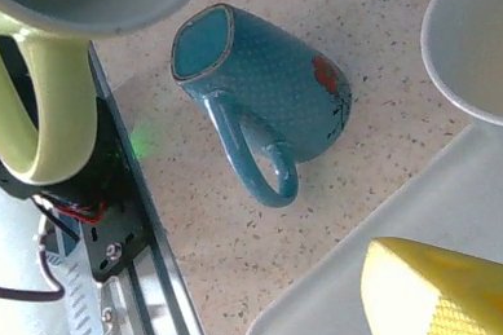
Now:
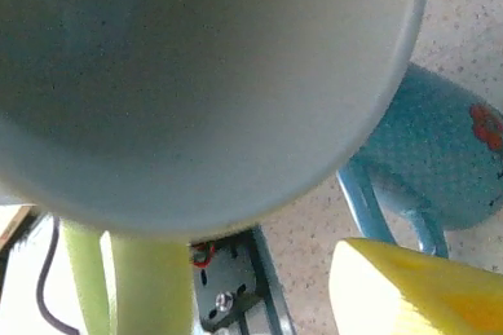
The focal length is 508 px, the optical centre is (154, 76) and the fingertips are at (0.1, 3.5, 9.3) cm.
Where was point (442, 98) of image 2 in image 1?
[293, 50]
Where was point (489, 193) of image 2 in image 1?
[327, 127]
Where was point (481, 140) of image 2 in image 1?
[321, 83]
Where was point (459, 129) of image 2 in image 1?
[305, 75]
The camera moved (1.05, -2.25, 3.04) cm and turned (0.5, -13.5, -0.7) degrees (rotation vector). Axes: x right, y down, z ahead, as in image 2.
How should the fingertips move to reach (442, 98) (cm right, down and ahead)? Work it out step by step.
Match in image 1: (293, 50)
Lens distortion: small
Corrected for the turn = (293, 50) rotated by (-0.5, 13.5, 0.7) degrees = (434, 55)
Parallax in y = 55 - 98 = -43 px
Pixels from centre = 55 - 76 = -21 px
Depth = (focal length * move down - pixels from centre * move ahead) / parallax = (508 * (-2.25) - (-21) * 3.04) / (-43) = (-1143 - (-63.84)) / (-43) = -1079.16 / (-43) = 25.1 cm
Right of the camera: about 14.4 cm
Down from the camera: about 1.1 cm
From the fingertips = (right, down, depth) - fingertips = (14.4, 1.1, 25.1) - (0.1, 3.5, 9.3) = (14.3, -2.4, 15.8) cm
Between the fingers? no
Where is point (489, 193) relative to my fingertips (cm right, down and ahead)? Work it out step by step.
Match in image 1: (327, 127)
Lens distortion: small
Corrected for the turn = (327, 127) rotated by (-0.5, 13.5, 0.7) degrees = (475, 141)
Parallax in y = 141 - 193 = -52 px
Pixels from centre = 141 - 76 = 65 px
Depth = (focal length * move down - pixels from centre * move ahead) / parallax = (508 * (-2.25) - 65 * 3.04) / (-52) = (-1143 - 197.6) / (-52) = -1340.6 / (-52) = 25.8 cm
Right of the camera: about 17.2 cm
Down from the camera: about 6.0 cm
From the fingertips = (right, down, depth) - fingertips = (17.2, 6.0, 25.8) - (0.1, 3.5, 9.3) = (17.1, 2.5, 16.5) cm
Between the fingers? no
